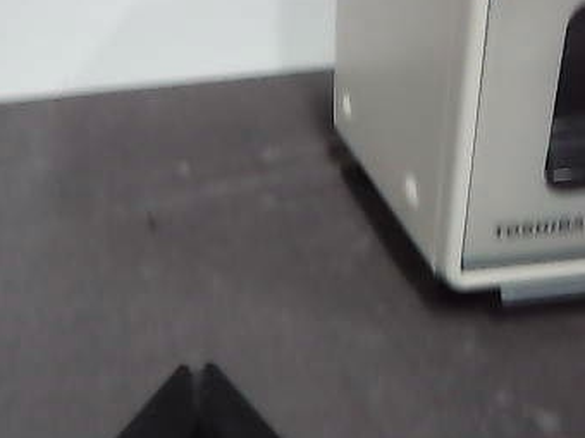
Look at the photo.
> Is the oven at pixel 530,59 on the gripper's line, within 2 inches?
nope
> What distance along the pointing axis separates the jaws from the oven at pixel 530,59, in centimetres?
Estimated 20.7 centimetres.
